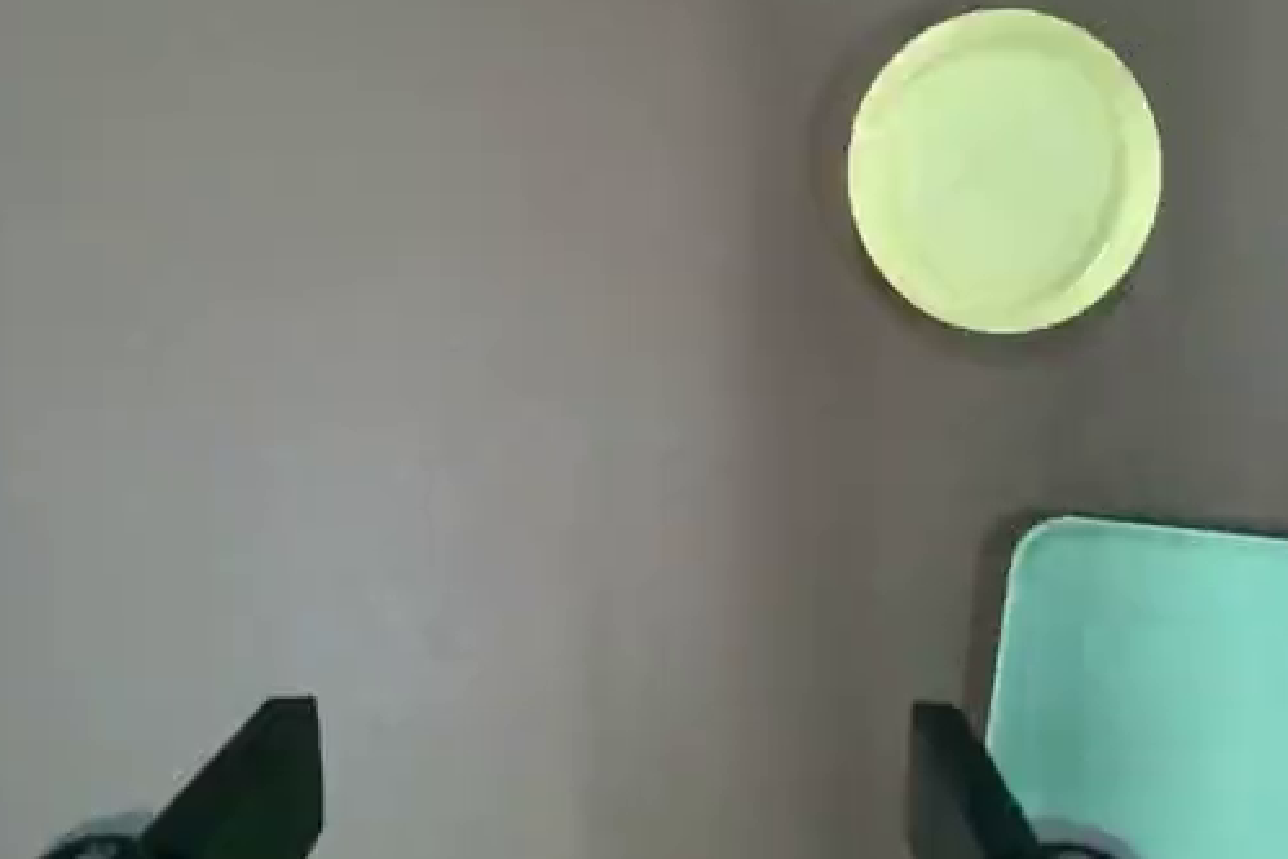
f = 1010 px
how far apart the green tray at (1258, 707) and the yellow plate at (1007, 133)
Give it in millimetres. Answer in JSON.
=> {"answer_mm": 391}
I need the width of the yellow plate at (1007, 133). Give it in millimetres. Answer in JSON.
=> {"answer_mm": 185}
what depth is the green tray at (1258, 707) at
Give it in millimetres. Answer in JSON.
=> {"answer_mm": 624}
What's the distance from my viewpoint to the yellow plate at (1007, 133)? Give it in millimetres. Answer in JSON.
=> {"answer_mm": 591}
